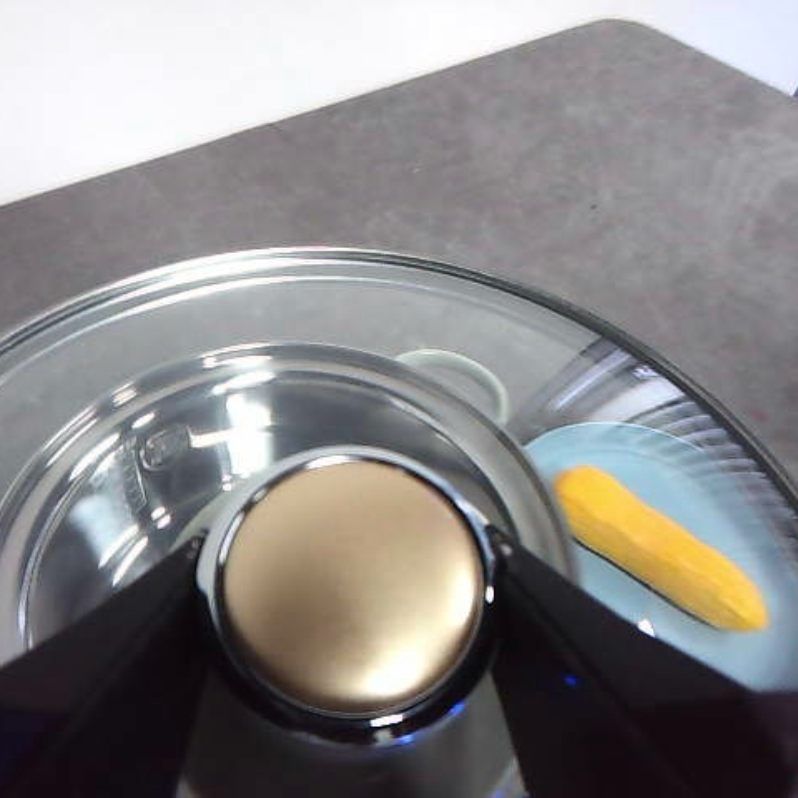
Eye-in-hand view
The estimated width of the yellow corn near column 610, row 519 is 4 centimetres.
